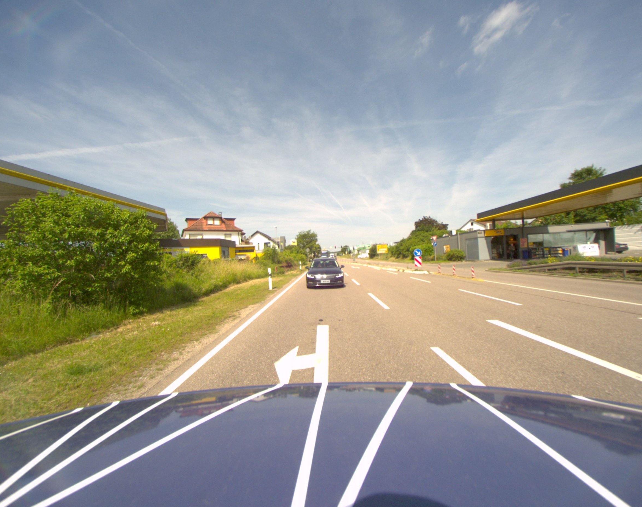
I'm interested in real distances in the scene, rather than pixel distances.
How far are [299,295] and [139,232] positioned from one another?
6.07m

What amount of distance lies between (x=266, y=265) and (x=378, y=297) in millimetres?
16571

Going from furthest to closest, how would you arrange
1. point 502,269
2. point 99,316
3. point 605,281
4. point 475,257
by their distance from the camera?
point 475,257, point 502,269, point 605,281, point 99,316

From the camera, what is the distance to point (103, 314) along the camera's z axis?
21.6ft

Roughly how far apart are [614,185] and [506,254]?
42.4ft

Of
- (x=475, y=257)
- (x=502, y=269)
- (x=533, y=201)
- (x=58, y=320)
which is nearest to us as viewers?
(x=58, y=320)

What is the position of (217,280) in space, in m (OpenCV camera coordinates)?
(-5.24, 1.36, 12.80)

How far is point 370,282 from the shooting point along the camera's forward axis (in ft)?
48.5

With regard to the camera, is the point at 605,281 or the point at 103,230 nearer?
the point at 103,230

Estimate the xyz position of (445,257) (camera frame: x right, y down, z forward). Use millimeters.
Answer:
(15659, 551, 31128)

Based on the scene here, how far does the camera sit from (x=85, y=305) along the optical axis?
6640 mm

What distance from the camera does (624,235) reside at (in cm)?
2898

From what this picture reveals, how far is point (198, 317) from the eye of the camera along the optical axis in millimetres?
7336

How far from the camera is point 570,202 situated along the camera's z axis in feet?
62.4

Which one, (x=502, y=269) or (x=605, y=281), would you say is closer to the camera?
(x=605, y=281)

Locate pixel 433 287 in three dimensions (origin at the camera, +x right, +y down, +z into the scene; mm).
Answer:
(5356, 1634, 11788)

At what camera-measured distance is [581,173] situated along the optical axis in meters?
41.9

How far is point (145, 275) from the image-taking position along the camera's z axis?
23.5 feet

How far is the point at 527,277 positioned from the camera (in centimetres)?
1464

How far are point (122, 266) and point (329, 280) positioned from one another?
7949 mm

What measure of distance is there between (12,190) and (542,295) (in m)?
23.5

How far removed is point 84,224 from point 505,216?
3135cm

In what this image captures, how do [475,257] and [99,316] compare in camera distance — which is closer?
[99,316]
